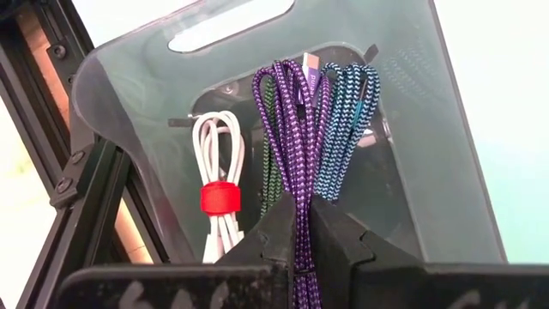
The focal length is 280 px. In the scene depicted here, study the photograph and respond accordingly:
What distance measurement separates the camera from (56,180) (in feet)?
0.678

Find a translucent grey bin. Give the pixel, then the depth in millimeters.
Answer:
(429, 129), 184 millimeters

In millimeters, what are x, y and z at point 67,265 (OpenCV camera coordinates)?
(-97, 50, 128)

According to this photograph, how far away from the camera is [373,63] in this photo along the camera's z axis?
0.179 m

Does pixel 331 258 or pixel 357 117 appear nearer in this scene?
pixel 331 258

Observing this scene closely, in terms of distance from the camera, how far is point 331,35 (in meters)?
0.178

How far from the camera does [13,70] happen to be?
0.633ft

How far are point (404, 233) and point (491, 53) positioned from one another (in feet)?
0.425

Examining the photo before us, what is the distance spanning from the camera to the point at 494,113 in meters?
0.180

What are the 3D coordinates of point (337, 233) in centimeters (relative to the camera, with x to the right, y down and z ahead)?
(1.6, 1.9, 7.1)

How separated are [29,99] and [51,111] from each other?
0.014m

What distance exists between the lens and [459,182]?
0.624ft

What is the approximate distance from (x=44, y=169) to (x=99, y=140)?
0.228 feet

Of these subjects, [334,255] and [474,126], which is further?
[474,126]

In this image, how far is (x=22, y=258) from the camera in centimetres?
23.2

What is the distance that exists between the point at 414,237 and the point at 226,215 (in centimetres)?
13.3

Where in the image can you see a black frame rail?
[77, 206]

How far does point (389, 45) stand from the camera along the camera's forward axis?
177mm

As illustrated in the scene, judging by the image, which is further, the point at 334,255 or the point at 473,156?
the point at 473,156

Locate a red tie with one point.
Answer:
(219, 184)
